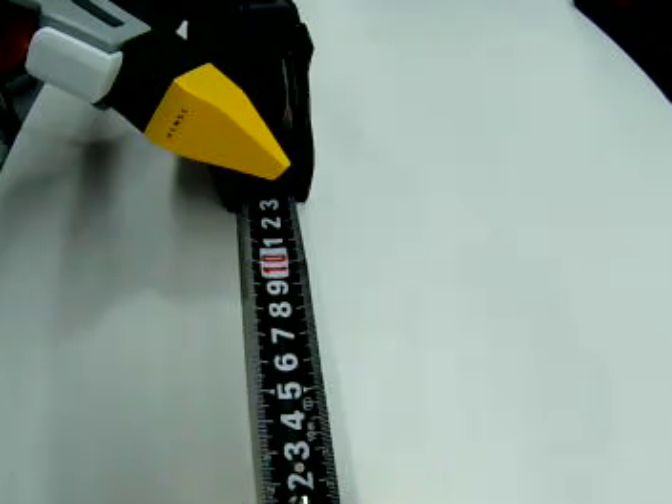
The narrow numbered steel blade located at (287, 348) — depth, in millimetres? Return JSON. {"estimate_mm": 124}
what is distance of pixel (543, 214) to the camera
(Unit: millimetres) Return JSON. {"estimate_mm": 188}
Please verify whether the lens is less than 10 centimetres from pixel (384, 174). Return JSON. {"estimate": false}
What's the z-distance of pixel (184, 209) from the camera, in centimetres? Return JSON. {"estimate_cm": 18.5}
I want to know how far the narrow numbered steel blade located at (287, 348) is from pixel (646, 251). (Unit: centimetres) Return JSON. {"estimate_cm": 20.4}
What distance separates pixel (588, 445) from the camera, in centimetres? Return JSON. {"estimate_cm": 13.0}
